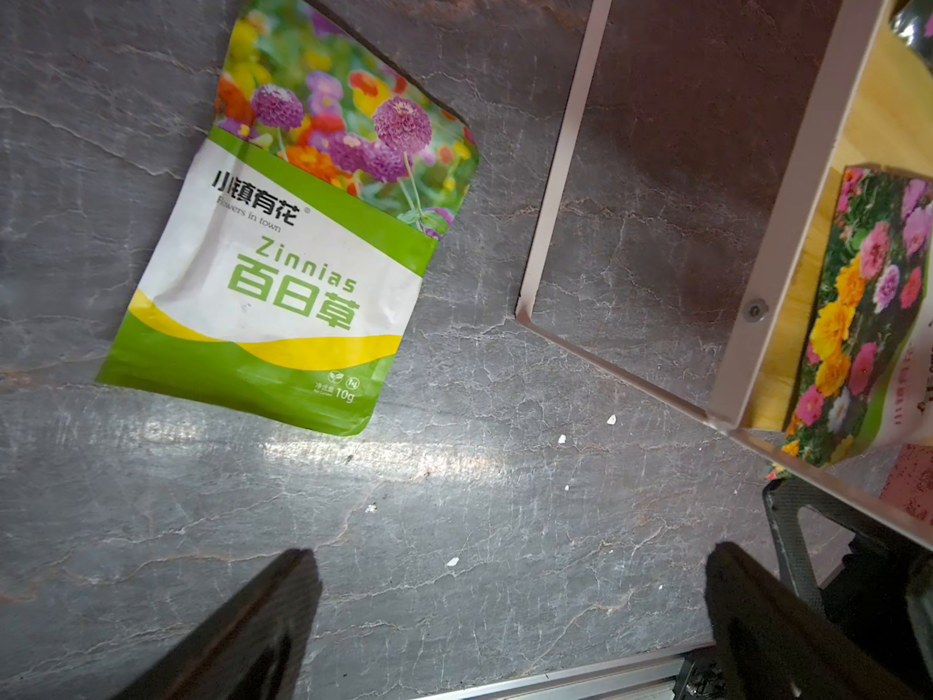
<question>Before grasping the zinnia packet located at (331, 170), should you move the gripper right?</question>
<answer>no</answer>
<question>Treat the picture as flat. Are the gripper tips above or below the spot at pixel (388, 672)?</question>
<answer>above</answer>
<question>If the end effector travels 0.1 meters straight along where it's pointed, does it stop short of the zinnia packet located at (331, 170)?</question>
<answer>yes</answer>
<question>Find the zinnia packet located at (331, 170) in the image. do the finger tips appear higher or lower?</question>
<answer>lower</answer>
